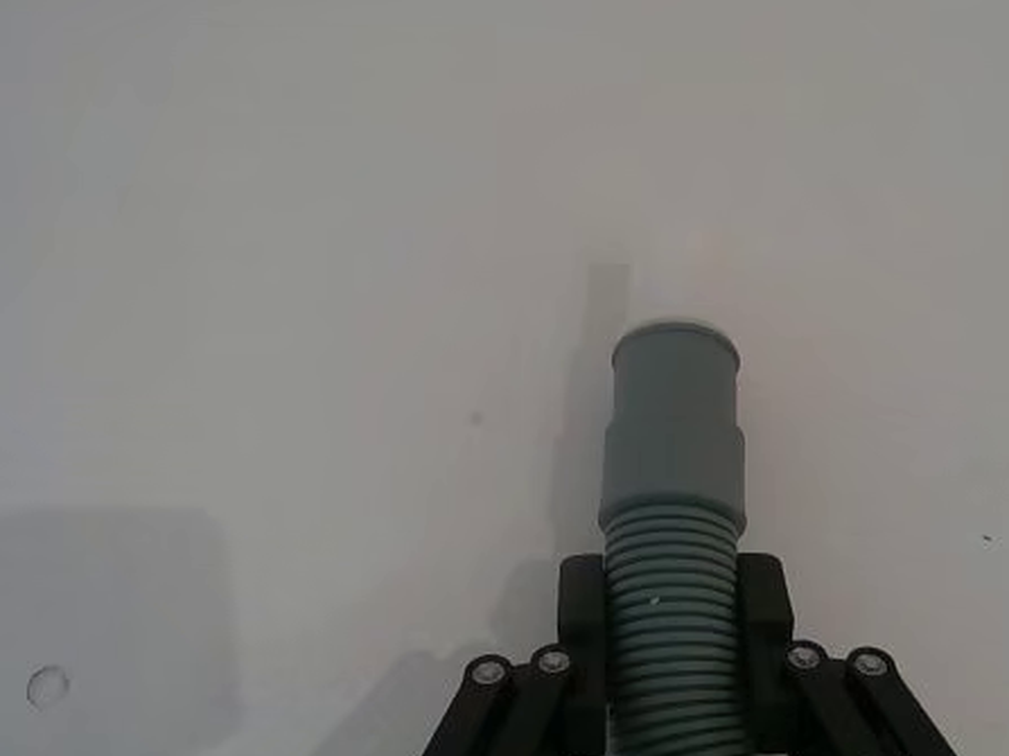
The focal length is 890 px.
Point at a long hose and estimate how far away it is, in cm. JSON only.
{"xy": [671, 696], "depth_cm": 15.0}
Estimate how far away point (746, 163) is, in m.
0.195
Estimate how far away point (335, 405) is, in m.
0.160
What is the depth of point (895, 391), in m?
0.174
